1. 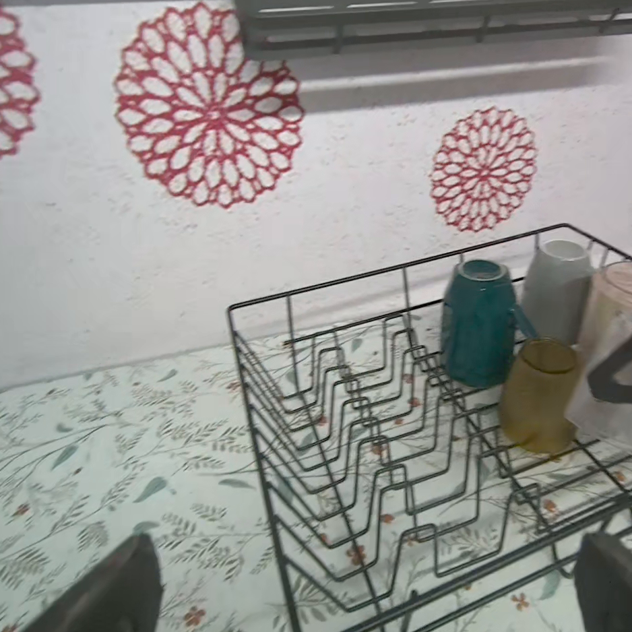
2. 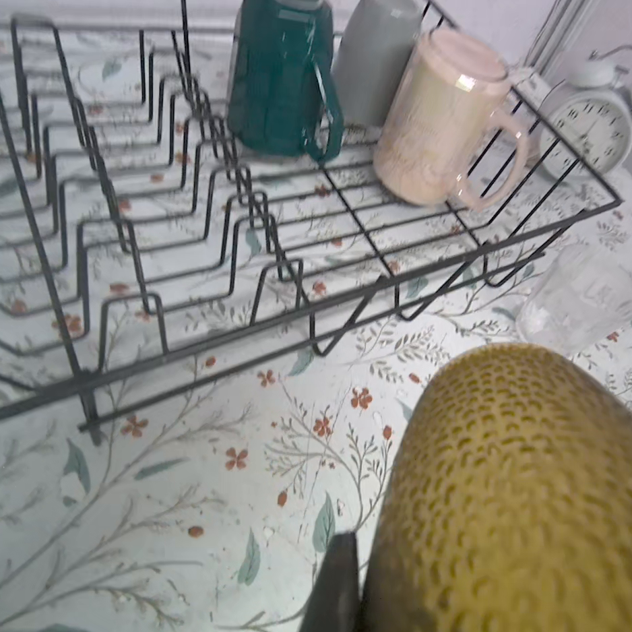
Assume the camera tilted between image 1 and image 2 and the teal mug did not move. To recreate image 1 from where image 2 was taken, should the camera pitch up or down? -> up
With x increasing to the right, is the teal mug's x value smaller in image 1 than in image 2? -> no
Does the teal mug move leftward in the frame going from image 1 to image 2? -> yes
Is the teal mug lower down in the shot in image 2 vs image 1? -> no
